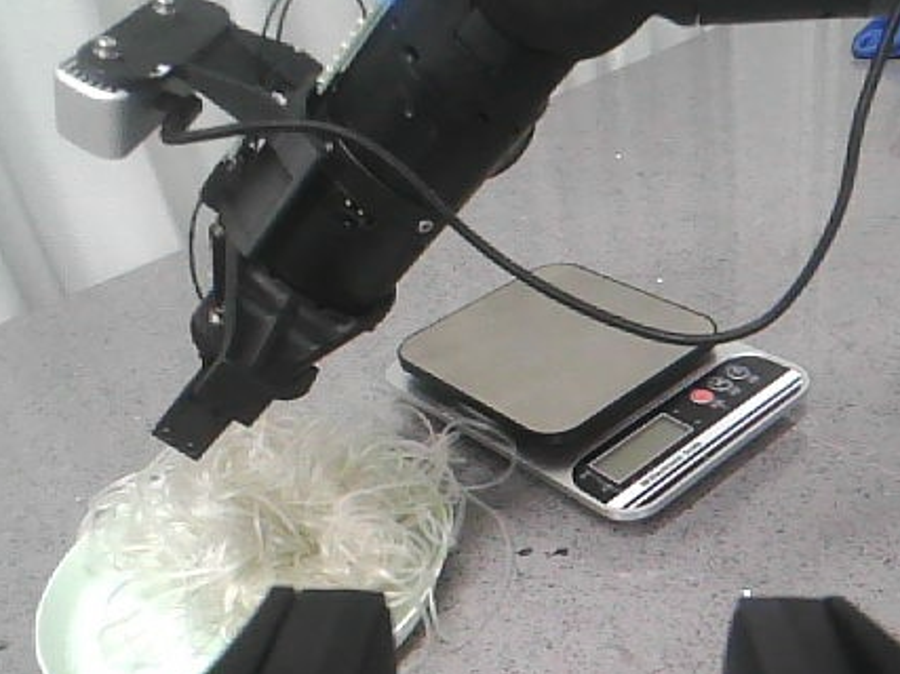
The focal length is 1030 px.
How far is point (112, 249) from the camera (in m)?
0.793
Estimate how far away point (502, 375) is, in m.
0.540
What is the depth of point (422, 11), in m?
0.309
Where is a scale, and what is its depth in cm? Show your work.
Position in the image: (608, 413)
Edges: (399, 355), (741, 449)
Size in the image = sqrt((741 - 399)^2 + (449 - 355)^2) = 355 px
Real size ≈ 19.4 cm
Depth = focal length * real size / size in the image = 1030 * 19.4 / 355 = 56.3 cm
